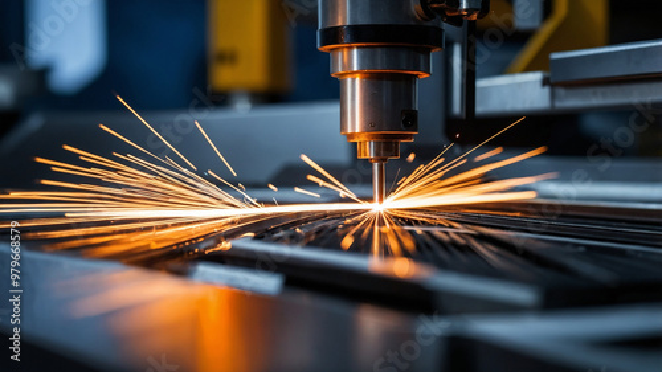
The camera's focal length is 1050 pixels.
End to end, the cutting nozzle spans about 0.03 m.
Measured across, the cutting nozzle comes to 0.01 m.
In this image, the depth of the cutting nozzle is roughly 0.69 m.
